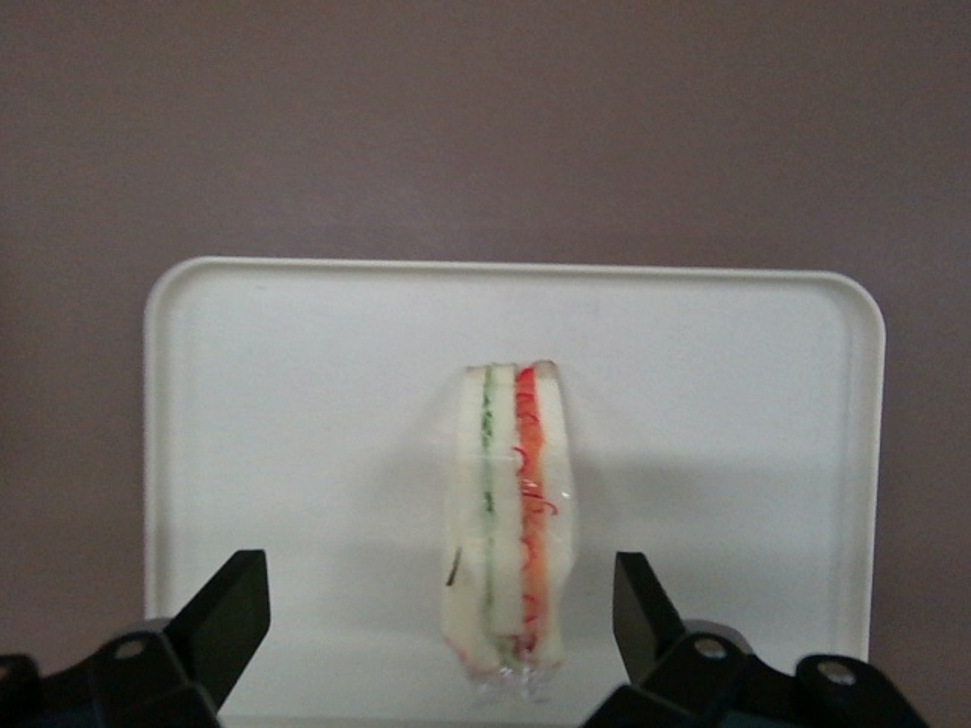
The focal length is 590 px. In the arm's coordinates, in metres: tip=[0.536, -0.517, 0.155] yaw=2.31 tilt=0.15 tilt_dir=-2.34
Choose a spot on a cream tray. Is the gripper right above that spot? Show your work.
Cream tray: pixel (289, 396)
Spot straight below the gripper: (459, 505)
Error right in the picture ~ -0.095 m
Error up in the picture ~ 0.039 m
Picture right, in the arm's axes = (cos(yaw), sin(yaw)) = (cos(2.31), sin(2.31)) = (-0.674, 0.739)
Picture up, in the arm's axes = (-sin(yaw), cos(yaw)) = (-0.739, -0.674)
Move = error right * picture right + error up * picture up = -0.095 * (-0.674, 0.739) + 0.039 * (-0.739, -0.674) = (0.035, -0.096) m
Target = tip + move = (0.536, -0.517) + (0.035, -0.096) = (0.571, -0.613) m
Distance to move = sqrt(0.035**2 + (-0.096)**2) = 0.102 m
Lined up (within 0.02 m)? 0.102 >= 0.02, so no
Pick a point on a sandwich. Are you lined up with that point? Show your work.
Sandwich: pixel (512, 524)
Spot straight below the gripper: (459, 505)
Error right in the picture ~ 0.020 m
Error up in the picture ~ -0.006 m
Picture right, in the arm's axes = (cos(yaw), sin(yaw)) = (cos(2.31), sin(2.31)) = (-0.674, 0.739)
Picture up, in the arm's axes = (-sin(yaw), cos(yaw)) = (-0.739, -0.674)
Move = error right * picture right + error up * picture up = 0.020 * (-0.674, 0.739) + (-0.006) * (-0.739, -0.674) = (-0.009, 0.019) m
Target = tip + move = (0.536, -0.517) + (-0.009, 0.019) = (0.527, -0.498) m
Distance to move = sqrt((-0.009)**2 + 0.019**2) = 0.021 m
Lined up (within 0.02 m)? 0.021 >= 0.02, so no
